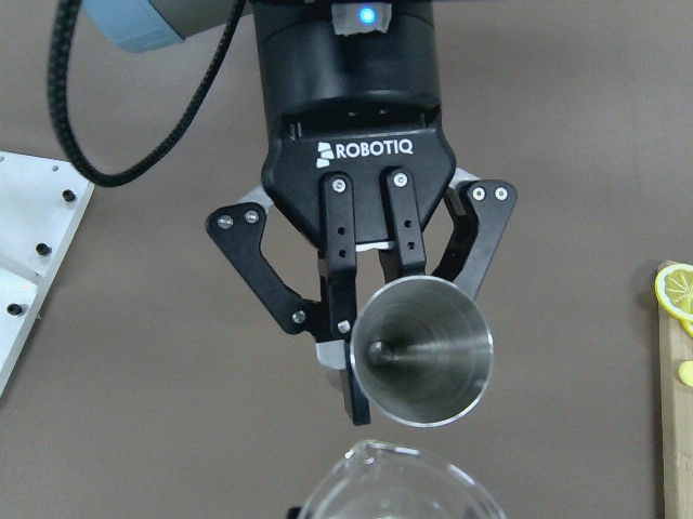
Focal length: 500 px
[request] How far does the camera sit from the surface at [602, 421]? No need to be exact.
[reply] Close to 44 centimeters.
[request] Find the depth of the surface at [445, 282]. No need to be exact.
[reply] That's 15 centimeters.
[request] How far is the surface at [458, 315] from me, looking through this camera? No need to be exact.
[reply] The surface at [458, 315] sits about 16 centimeters away.
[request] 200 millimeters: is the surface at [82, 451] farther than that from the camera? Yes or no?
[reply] yes
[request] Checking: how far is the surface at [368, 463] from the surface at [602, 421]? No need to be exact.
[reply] Approximately 21 centimeters.
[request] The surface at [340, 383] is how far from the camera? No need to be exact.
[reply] Looks like 21 centimeters.
